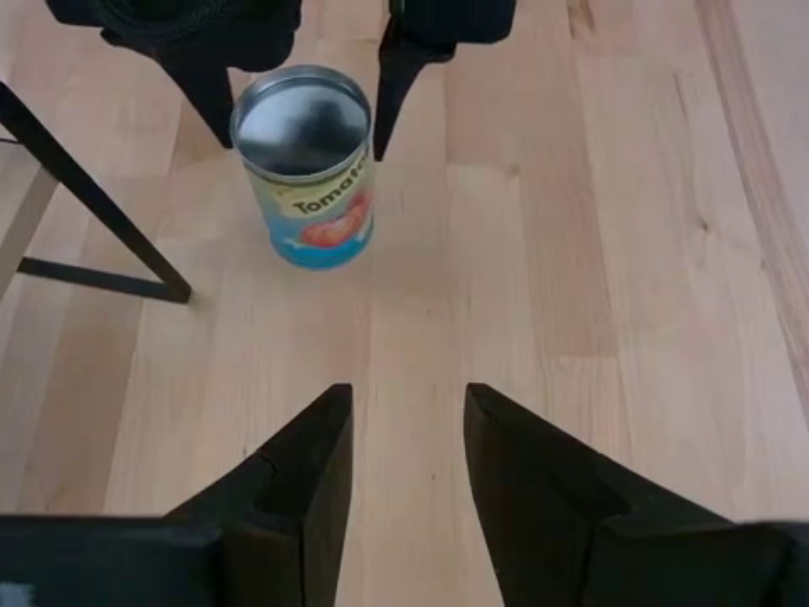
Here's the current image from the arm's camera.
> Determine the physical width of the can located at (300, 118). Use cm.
6.0
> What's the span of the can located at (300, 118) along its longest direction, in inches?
4.4
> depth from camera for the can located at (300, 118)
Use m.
0.262
